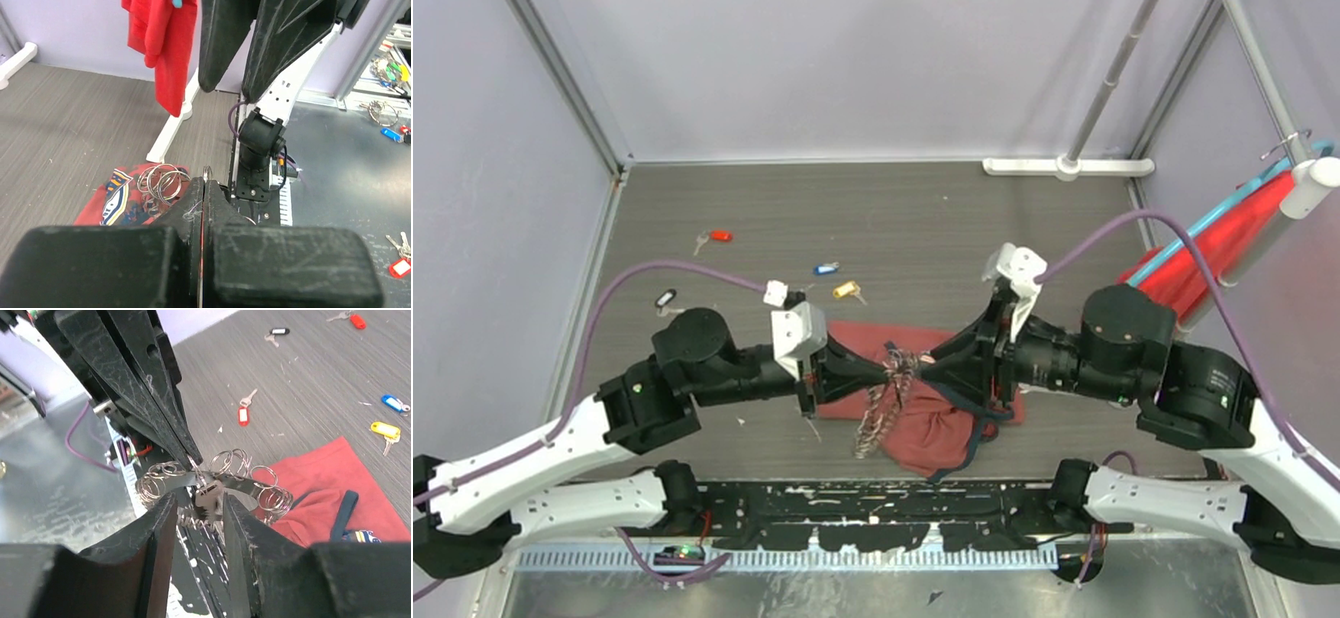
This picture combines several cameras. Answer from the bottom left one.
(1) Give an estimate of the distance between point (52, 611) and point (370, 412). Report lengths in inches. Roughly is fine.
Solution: That's roughly 25 in.
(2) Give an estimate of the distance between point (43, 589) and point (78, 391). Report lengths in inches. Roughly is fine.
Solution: That's roughly 33 in.
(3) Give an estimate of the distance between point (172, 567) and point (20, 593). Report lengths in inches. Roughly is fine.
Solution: That's roughly 20 in.
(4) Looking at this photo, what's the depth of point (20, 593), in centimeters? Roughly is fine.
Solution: That's 3 cm.
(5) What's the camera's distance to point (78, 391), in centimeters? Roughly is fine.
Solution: Around 78 cm.
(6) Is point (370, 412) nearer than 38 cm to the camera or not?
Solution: no
